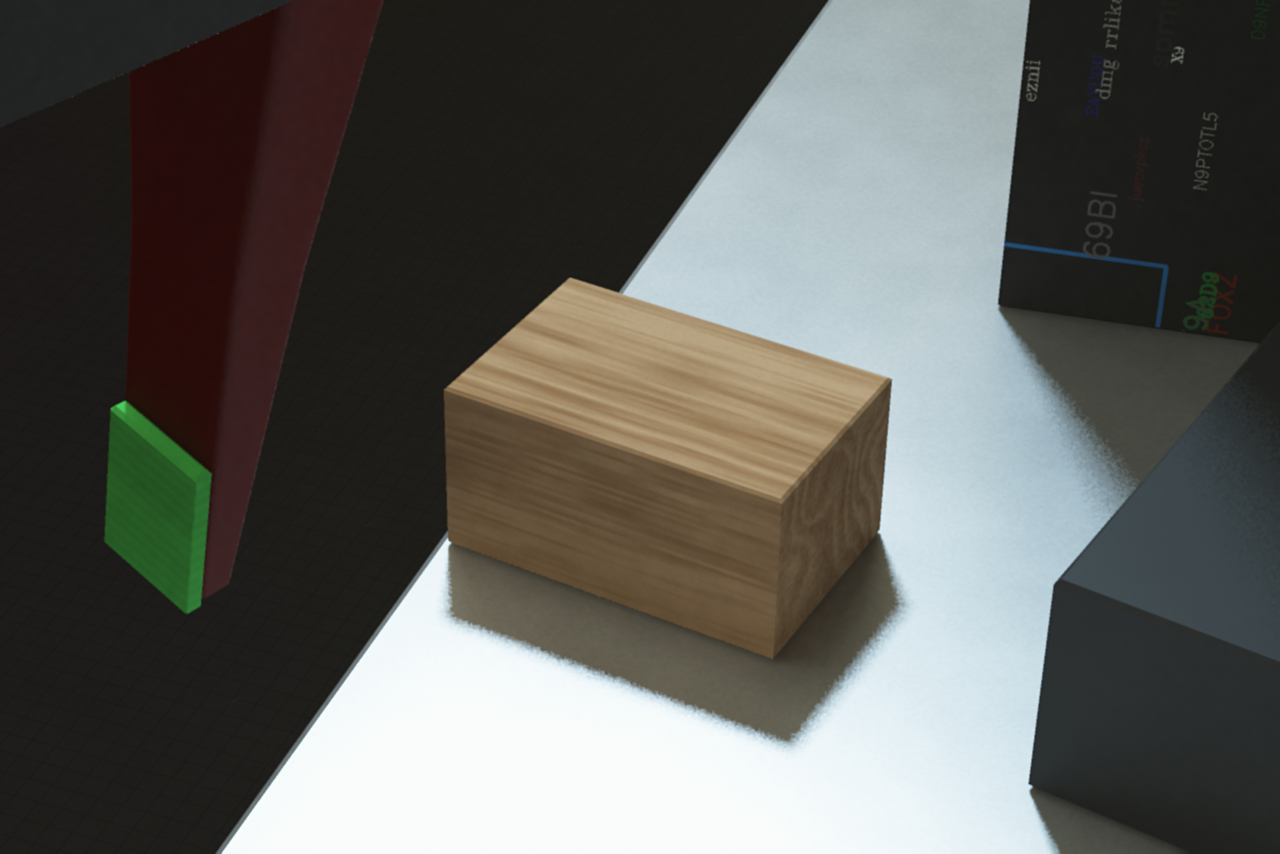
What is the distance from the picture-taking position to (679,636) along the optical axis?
0.452 meters

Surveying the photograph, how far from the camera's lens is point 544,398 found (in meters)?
0.451

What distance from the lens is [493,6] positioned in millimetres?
2362

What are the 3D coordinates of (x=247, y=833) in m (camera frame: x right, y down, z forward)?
(-0.058, 0.060, 0.413)

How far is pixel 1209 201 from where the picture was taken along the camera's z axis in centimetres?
51.2

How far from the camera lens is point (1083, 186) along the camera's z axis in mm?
517

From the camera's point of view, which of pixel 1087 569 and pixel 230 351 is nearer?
pixel 230 351

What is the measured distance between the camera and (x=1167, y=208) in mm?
515

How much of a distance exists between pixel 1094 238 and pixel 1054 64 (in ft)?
0.119

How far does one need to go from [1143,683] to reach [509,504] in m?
0.113

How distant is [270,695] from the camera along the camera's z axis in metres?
1.624

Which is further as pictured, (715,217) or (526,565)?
(715,217)

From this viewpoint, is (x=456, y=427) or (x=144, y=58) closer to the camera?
(x=144, y=58)

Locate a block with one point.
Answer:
(667, 463)

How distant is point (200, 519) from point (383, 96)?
1.951 metres

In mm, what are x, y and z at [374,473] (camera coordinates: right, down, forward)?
(-171, 30, 1806)

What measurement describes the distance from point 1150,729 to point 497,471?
0.380 feet

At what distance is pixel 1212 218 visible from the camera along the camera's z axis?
514 mm
